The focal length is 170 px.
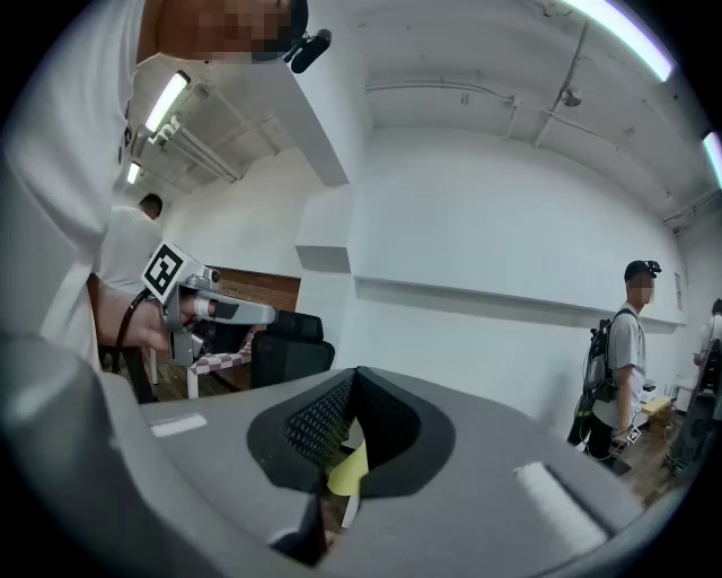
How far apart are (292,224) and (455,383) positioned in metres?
1.864

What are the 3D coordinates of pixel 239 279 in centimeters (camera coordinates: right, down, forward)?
(-139.9, -5.6, 171.7)

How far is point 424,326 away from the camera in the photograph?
1140 mm

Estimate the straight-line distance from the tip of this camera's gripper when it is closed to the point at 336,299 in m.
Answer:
1.059

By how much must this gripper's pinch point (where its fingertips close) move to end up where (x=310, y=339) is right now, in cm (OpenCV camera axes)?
(-31.0, 29.5, 91.3)

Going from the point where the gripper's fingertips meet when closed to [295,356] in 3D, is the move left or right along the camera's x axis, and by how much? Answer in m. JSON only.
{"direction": "left", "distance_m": 0.393}

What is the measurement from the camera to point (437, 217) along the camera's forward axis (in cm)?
110.2

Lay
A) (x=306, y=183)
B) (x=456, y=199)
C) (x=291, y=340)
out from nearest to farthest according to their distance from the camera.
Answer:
(x=291, y=340) < (x=456, y=199) < (x=306, y=183)

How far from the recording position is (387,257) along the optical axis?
1.143 metres

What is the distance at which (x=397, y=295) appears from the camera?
1.234 metres

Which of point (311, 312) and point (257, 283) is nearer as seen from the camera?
point (311, 312)

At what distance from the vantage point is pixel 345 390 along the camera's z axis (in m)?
0.096

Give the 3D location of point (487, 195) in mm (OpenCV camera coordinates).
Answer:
(964, -672, 1025)

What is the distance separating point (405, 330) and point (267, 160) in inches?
105.44

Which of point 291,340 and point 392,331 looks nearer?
point 291,340

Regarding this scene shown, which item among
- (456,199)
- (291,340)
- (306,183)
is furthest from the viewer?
(306,183)

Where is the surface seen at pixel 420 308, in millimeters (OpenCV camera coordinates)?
(425, 176, 1172)

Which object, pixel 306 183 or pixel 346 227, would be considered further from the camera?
pixel 306 183

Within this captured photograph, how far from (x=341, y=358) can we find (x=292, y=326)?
1.291 ft

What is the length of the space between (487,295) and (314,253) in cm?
126.9

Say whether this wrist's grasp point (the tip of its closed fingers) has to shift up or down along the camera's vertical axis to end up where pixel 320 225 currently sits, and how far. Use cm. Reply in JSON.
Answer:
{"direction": "up", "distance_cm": 46.0}

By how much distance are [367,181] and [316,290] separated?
99.8 cm

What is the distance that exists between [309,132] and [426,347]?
60.85 inches

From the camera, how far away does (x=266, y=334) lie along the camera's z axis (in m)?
0.943

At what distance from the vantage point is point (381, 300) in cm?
125.7

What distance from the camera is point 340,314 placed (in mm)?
1126

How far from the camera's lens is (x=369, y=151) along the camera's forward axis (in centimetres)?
137.7
